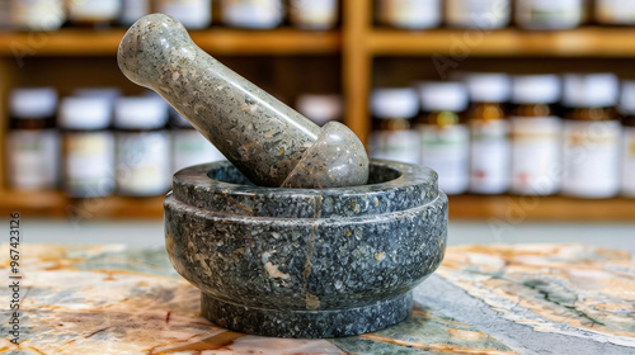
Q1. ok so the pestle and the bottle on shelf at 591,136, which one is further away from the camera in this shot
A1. The bottle on shelf.

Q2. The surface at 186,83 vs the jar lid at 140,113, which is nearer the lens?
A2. The surface at 186,83.

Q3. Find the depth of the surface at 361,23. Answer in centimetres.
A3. 99.3cm.

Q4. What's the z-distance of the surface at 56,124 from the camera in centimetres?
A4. 106.8cm.

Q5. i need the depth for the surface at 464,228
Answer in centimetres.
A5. 104.0cm.

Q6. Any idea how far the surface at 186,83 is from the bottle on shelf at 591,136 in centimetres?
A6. 46.6cm.

